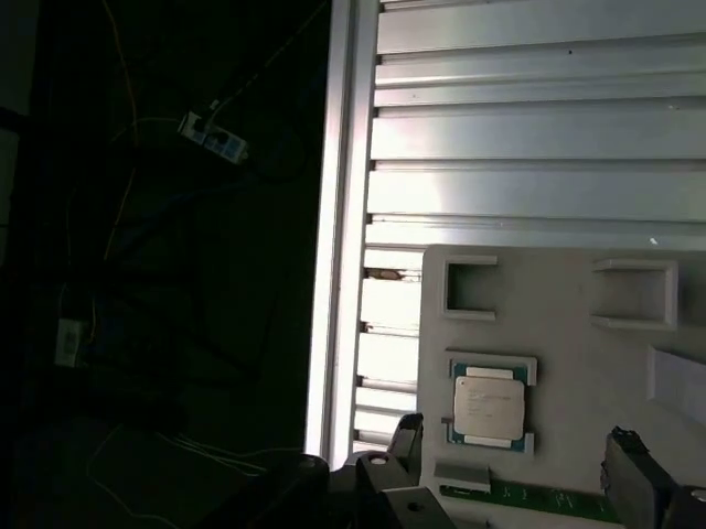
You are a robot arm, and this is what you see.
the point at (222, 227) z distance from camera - 1.2m.
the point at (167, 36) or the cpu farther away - The point at (167, 36).
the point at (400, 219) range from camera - 0.3m.
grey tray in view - 1.
